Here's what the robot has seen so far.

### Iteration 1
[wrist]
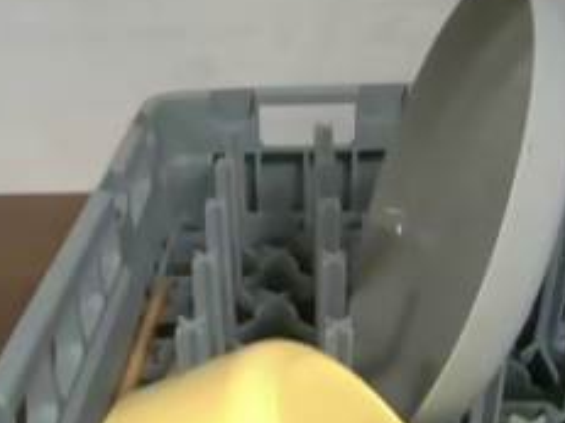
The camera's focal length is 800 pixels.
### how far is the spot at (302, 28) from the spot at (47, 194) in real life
0.241 m


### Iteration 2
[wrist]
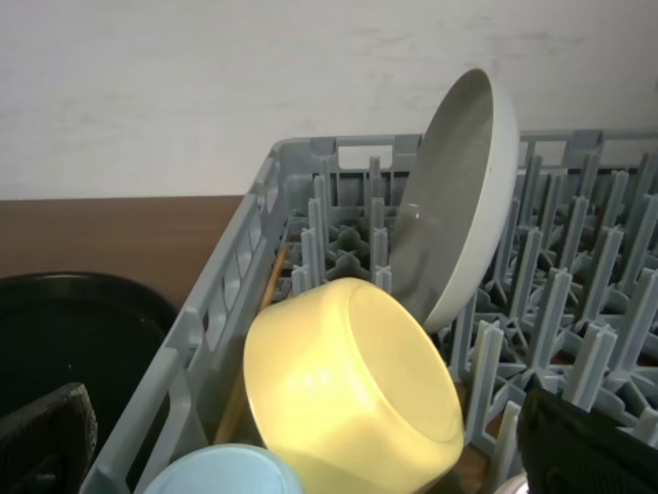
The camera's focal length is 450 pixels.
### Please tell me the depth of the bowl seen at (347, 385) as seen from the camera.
0.160 m

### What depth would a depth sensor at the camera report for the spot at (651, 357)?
0.330 m

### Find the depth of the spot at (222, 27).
0.541 m

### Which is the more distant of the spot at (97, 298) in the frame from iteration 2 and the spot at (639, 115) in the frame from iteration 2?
the spot at (639, 115) in the frame from iteration 2

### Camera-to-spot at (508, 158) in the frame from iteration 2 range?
0.233 m

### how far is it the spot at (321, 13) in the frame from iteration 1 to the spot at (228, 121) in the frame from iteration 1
0.121 m

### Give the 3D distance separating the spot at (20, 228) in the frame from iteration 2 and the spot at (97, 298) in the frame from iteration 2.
0.261 m

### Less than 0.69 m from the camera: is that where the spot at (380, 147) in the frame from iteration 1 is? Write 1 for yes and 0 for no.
1

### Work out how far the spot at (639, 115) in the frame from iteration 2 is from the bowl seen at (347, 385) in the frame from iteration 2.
0.608 m

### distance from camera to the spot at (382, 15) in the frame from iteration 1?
0.595 m

